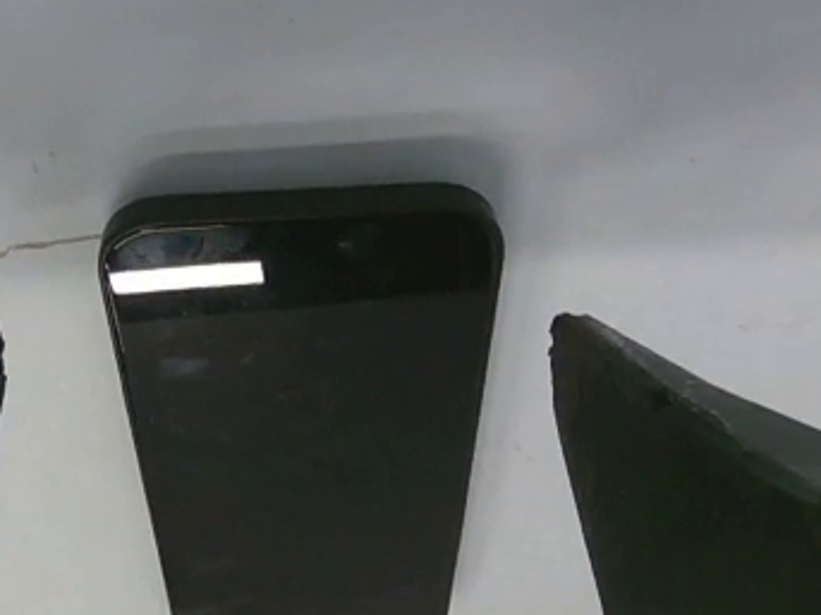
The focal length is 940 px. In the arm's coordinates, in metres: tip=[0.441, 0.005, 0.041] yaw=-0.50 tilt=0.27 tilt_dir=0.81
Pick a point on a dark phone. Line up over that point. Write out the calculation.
Dark phone: pixel (305, 331)
Going straight down, the gripper lands at: (265, 265)
Error right in the image: about 0.007 m
Error up in the image: about -0.017 m
Image right, in the arm's axes = (cos(yaw), sin(yaw)) = (cos(-0.50), sin(-0.50)) = (0.878, -0.479)
Image up, in the arm's axes = (-sin(yaw), cos(yaw)) = (0.479, 0.878)
Move = error right * image right + error up * image up = 0.007 * (0.878, -0.479) + (-0.017) * (0.479, 0.878) = (-0.002, -0.018) m
Target = tip + move = (0.441, 0.005) + (-0.002, -0.018) = (0.439, -0.013) m
Distance to move = sqrt((-0.002)^2 + (-0.018)^2) = 0.018 m
Already lined up (within 0.02 m)? 0.018 < 0.02, so yes
